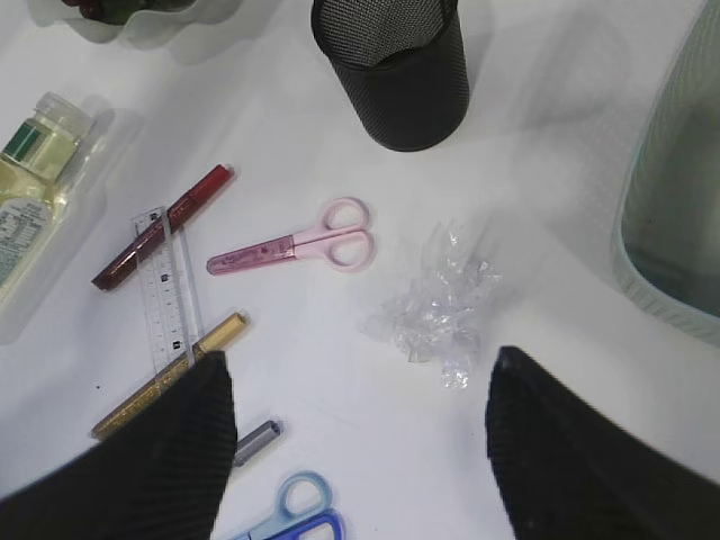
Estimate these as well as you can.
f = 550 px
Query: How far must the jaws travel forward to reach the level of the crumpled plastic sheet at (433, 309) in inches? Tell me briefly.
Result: 8.0 in.
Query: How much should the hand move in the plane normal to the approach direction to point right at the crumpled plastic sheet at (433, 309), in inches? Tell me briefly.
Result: It's 2.1 in to the right and 4.3 in down.
